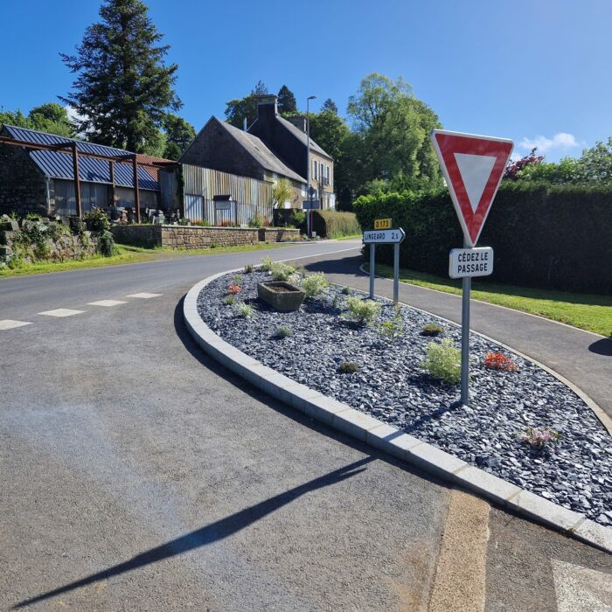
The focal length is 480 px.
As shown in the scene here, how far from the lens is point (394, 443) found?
3.71 m

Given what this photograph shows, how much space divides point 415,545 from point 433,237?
49.2ft

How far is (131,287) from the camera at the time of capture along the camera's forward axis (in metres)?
11.8

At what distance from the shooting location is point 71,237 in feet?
59.2

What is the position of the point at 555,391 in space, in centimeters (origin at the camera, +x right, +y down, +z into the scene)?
(272, 93, 525)

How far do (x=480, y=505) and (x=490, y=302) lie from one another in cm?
902

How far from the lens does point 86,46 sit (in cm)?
4409

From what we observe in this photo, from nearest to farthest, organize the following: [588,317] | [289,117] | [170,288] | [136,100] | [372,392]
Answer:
[372,392] → [588,317] → [170,288] → [136,100] → [289,117]

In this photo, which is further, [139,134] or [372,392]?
[139,134]

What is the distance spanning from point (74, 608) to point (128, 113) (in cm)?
4935

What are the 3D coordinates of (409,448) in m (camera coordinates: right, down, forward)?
(0.78, 1.07, 3.62)

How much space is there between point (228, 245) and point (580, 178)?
17.9 m

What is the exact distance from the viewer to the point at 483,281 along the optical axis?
53.3 ft

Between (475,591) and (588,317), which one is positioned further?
(588,317)

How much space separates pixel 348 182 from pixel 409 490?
67969 mm

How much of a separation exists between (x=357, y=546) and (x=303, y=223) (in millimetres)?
39482

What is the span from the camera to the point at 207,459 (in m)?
3.51

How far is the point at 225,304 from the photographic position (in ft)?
28.9

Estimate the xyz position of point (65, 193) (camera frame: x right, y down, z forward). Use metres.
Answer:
(-12.46, -5.81, 24.92)

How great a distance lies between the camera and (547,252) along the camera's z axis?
49.3 feet

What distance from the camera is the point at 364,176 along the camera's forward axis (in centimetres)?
5859

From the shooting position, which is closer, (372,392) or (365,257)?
(372,392)

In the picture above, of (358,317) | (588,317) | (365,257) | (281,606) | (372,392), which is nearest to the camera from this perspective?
(281,606)
